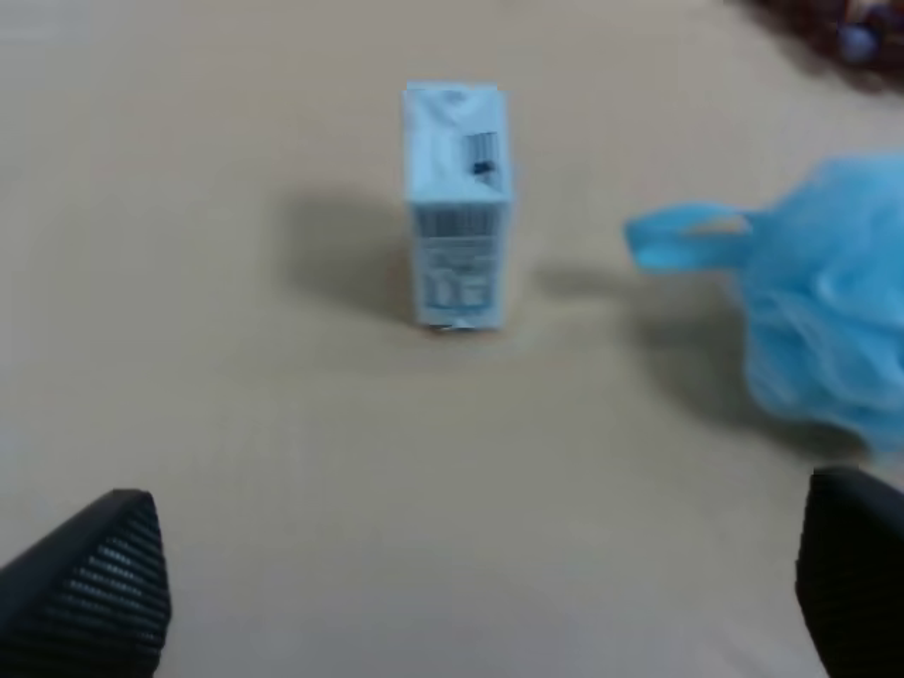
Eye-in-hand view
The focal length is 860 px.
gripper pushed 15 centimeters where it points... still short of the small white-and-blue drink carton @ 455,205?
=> Yes
